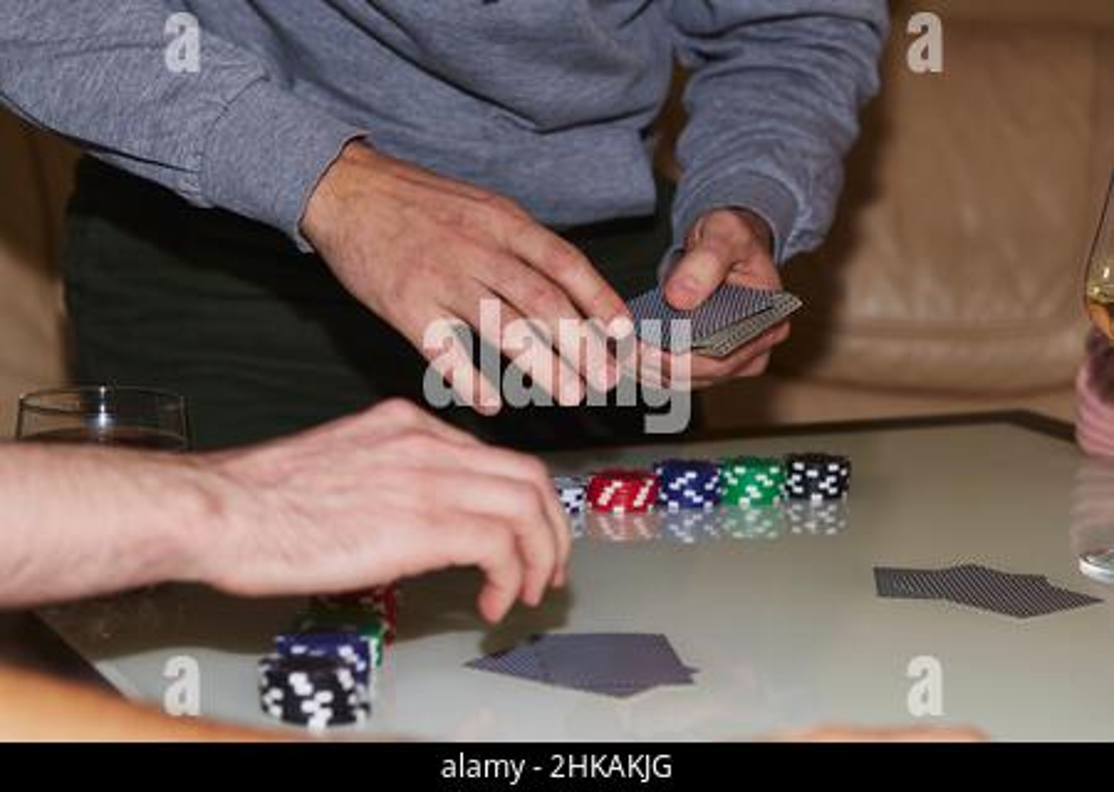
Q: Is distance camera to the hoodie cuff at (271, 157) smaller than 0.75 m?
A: no
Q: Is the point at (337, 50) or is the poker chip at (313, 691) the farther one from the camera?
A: point at (337, 50)
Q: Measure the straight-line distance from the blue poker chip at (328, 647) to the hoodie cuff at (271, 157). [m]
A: 0.40
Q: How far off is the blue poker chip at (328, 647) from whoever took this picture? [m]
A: 1.14
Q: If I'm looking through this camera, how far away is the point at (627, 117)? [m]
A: 1.76
